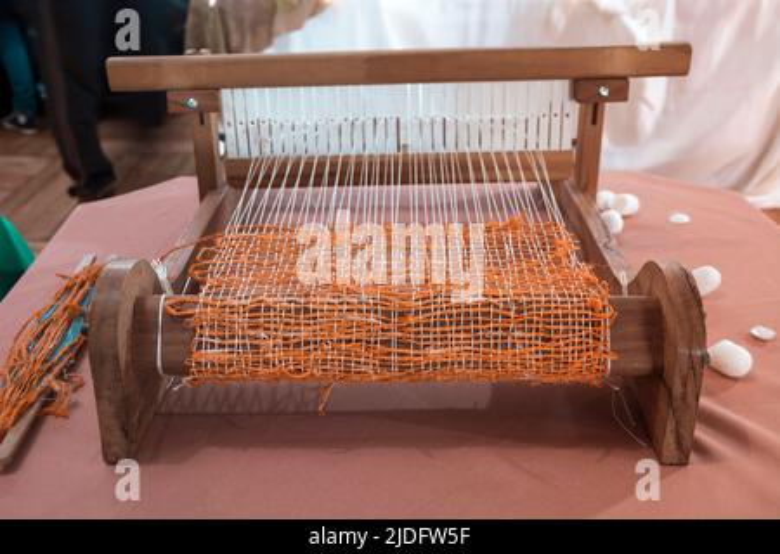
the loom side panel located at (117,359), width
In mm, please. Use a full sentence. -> To fit around the loom side panel located at (117,359), the fingers should spread 43 mm.
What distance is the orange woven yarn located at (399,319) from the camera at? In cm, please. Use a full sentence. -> The camera is separated from the orange woven yarn located at (399,319) by 88.2 cm.
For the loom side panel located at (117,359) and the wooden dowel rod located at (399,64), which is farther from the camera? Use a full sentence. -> Checking the loom side panel located at (117,359) against the wooden dowel rod located at (399,64), the farther from the camera turns out to be the wooden dowel rod.
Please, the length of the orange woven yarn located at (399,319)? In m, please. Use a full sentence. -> From one end to the other, the orange woven yarn located at (399,319) is roughly 0.299 m.
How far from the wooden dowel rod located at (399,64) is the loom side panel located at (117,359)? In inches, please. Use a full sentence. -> The estimated distance from the wooden dowel rod located at (399,64) to the loom side panel located at (117,359) is 15.3 in.
